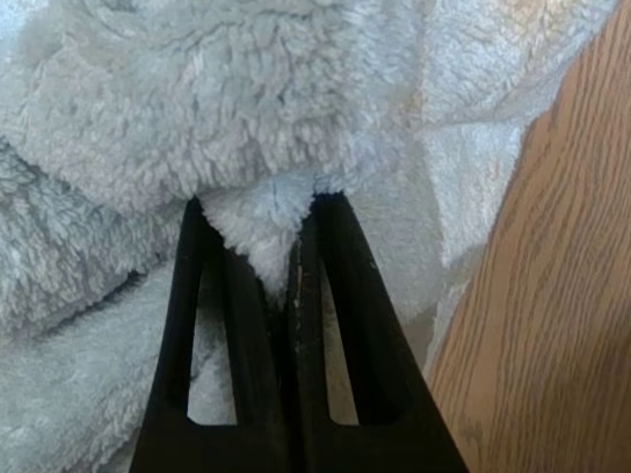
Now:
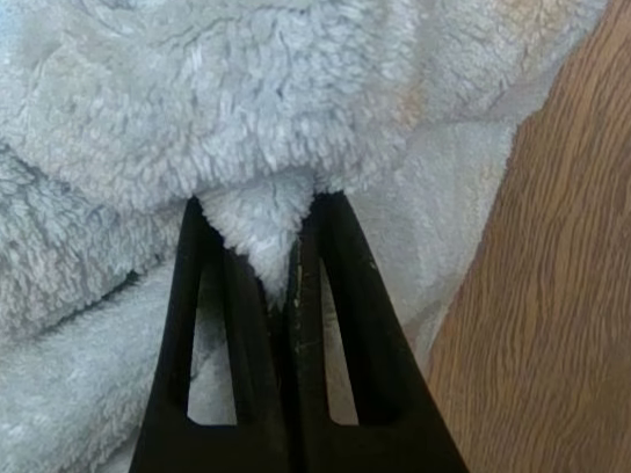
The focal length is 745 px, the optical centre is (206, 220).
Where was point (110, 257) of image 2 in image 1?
moved
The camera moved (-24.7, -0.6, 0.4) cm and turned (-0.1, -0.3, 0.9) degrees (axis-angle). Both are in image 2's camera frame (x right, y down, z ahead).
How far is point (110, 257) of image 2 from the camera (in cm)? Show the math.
Same point in image 1: it moved, so can't triangulate
Depth ≈ 11.8 cm
